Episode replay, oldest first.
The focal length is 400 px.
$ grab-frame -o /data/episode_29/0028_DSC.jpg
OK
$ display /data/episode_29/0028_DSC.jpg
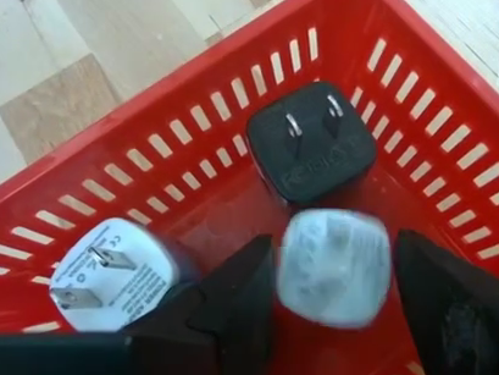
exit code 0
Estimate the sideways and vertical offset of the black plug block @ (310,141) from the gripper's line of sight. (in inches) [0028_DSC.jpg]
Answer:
left: 0.3; up: 1.0
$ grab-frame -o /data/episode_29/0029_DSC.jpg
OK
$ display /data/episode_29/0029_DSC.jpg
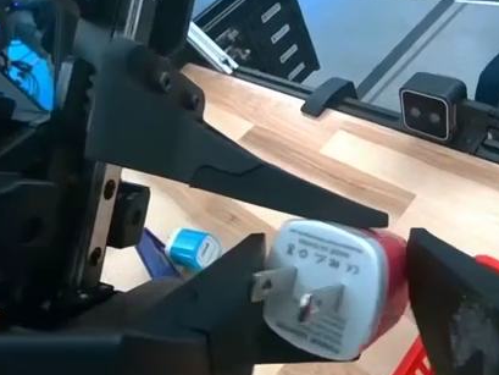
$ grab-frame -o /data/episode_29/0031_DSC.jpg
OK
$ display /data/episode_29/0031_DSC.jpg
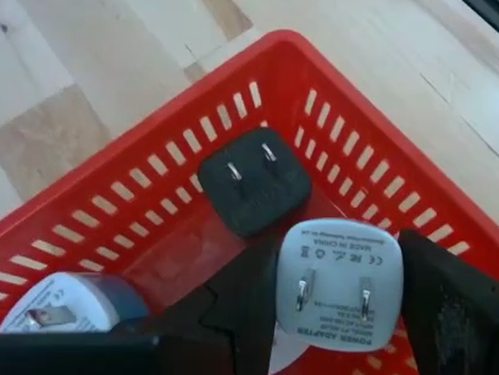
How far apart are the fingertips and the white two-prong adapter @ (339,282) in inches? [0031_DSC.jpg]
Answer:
0.7
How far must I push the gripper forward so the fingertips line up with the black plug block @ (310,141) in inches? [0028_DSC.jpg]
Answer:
0.7
